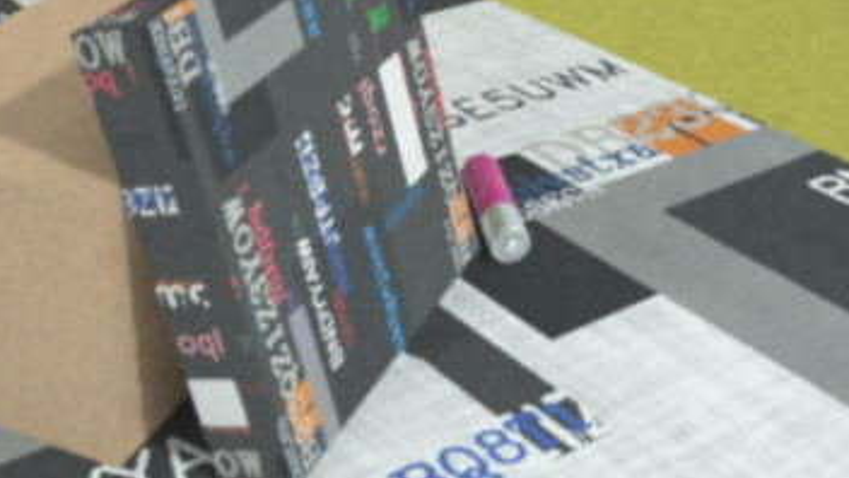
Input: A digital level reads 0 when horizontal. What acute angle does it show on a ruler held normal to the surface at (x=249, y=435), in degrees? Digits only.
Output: 0
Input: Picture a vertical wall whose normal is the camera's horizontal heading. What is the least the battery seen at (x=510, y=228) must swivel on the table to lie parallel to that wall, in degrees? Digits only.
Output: 81
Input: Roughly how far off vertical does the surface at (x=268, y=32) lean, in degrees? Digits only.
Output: 18
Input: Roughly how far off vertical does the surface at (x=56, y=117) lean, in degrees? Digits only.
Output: 90
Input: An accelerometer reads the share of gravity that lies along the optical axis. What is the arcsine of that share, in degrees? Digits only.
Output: 30
